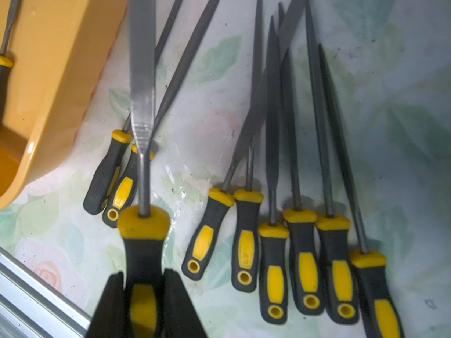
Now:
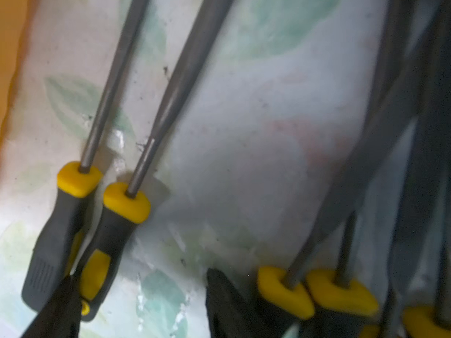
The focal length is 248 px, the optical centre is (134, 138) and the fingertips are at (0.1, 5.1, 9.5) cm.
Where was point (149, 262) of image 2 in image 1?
[154, 192]
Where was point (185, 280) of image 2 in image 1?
[174, 203]
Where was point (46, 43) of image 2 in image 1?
[111, 73]
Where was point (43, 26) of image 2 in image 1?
[111, 66]
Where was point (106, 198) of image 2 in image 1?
[133, 148]
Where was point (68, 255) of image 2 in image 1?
[111, 180]
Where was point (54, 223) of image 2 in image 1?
[107, 158]
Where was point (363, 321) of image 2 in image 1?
[257, 206]
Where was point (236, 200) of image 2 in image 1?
[199, 151]
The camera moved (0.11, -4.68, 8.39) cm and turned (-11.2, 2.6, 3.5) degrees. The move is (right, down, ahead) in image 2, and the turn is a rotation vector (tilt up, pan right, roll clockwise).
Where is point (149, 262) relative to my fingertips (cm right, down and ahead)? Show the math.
In image 1: (154, 192)
Lens distortion: small
With the camera's turn undone = (154, 192) rotated by (11.2, -2.6, -3.5) degrees = (144, 142)
Shift in y = 142 − 262 = -120 px
Pixels from centre = 142 − 138 = 4 px
Depth = (focal length × move down − pixels from centre × move ahead) / shift = (248 × (-4.68) − 4 × 8.39) / (-120) = (-1160.64 − 33.56) / (-120) = -1194.2 / (-120) = 10.0 cm
Right of the camera ≈ 0.6 cm
Down from the camera ≈ 4.6 cm
From the fingertips = (right, down, depth) − fingertips = (0.6, 4.6, 10.0) − (0.1, 5.1, 9.5) = (0.5, -0.5, 0.5) cm
Between the fingers? maybe
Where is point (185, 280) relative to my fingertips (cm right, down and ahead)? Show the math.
In image 1: (174, 203)
Lens distortion: small
With the camera's turn undone = (174, 203) rotated by (11.2, -2.6, -3.5) degrees = (164, 151)
Shift in y = 151 − 280 = -129 px
Pixels from centre = 151 − 138 = 13 px
Depth = (focal length × move down − pixels from centre × move ahead) / shift = (248 × (-4.68) − 13 × 8.39) / (-129) = (-1160.64 − 109.07) / (-129) = -1269.71 / (-129) = 9.8 cm
Right of the camera ≈ 2.0 cm
Down from the camera ≈ 5.3 cm
From the fingertips = (right, down, depth) − fingertips = (2.0, 5.3, 9.8) − (0.1, 5.1, 9.5) = (1.9, 0.2, 0.3) cm
Between the fingers? yes
